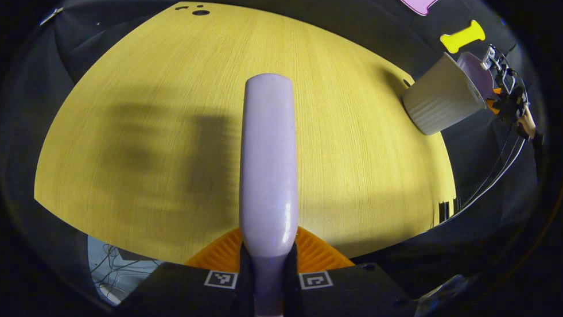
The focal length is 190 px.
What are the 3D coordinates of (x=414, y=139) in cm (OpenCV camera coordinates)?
(37.5, -4.8, 41.4)

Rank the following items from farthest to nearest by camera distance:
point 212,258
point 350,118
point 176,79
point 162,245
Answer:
point 350,118 → point 176,79 → point 162,245 → point 212,258

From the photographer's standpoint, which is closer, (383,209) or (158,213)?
(158,213)

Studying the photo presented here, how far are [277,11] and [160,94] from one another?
1.686 ft

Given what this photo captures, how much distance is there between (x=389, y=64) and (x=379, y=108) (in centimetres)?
41.6

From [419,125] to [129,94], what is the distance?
695 mm

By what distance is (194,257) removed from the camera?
0.285ft

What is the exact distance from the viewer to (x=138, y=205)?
0.529ft

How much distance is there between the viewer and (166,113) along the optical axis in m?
0.213

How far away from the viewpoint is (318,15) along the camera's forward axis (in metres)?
0.419

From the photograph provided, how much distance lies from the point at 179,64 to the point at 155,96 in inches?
3.55

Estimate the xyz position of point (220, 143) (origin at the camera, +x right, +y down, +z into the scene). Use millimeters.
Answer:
(-80, -21, 229)

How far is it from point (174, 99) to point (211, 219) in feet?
0.650

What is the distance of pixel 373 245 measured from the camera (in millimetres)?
254

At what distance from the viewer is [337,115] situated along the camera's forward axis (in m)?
0.325

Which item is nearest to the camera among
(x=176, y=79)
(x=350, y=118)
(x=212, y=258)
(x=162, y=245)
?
(x=212, y=258)

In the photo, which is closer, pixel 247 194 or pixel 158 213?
pixel 247 194

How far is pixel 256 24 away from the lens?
371mm

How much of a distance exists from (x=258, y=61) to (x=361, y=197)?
1.112 feet

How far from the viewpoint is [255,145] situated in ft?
0.378

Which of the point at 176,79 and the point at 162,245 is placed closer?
the point at 162,245

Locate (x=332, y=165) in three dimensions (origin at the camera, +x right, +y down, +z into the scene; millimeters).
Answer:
(80, 14, 279)

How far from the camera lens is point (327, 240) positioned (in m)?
0.232
